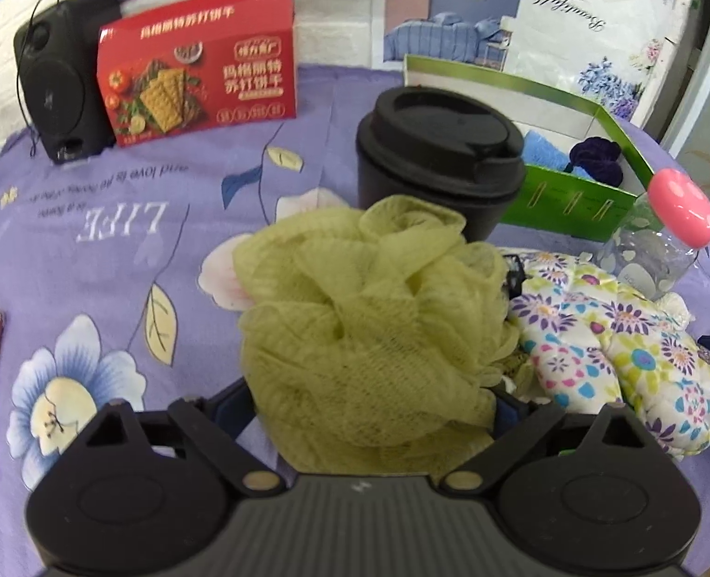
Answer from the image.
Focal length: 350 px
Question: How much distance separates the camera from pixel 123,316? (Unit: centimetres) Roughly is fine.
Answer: ~20 centimetres

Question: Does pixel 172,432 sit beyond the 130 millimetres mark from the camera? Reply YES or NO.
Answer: NO

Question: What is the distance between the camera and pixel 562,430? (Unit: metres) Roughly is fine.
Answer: ~0.08 metres

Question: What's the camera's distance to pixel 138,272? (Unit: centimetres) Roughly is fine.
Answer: ~22 centimetres

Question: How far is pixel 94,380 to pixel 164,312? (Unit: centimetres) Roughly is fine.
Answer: ~7 centimetres

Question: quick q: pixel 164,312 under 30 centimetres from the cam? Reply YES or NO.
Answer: YES

